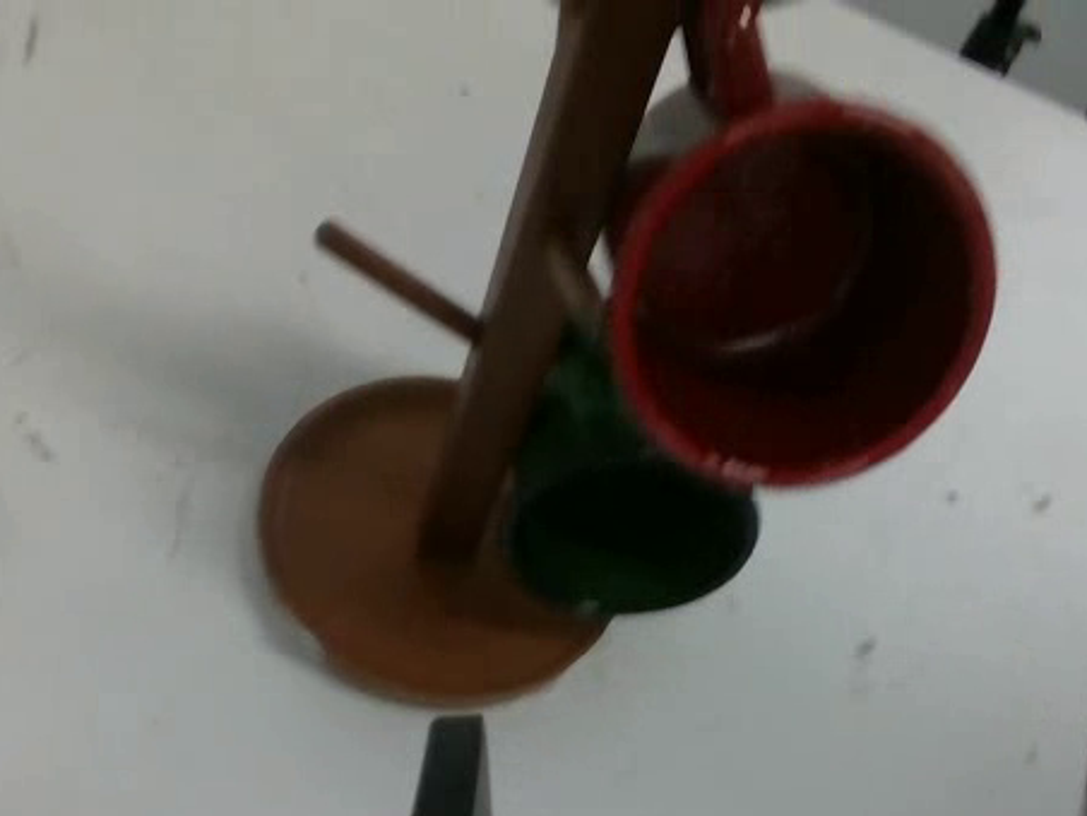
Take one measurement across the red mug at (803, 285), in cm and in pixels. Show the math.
True size ≈ 9.7 cm
Opposite edges: (749, 482), (854, 103)
Size in the image = √((854 - 749)² + (482 - 103)²) = 393 px
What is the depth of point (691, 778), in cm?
56.0
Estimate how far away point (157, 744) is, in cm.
51.3
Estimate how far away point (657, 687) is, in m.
0.575
